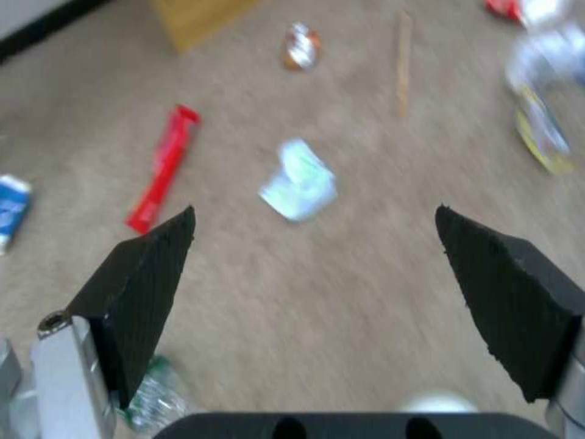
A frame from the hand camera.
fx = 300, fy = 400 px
pixel (549, 221) or pixel (32, 178) in front: Pixel (549, 221)
Euclidean the pale blue mask at (299, 182)–pixel (179, 132): 28.5 centimeters
depth at the pale blue mask at (299, 182): 47.2 centimeters
pixel (545, 40) z-depth: 48.4 centimeters
pixel (179, 132) vs pixel (365, 220) farther: Pixel (179, 132)
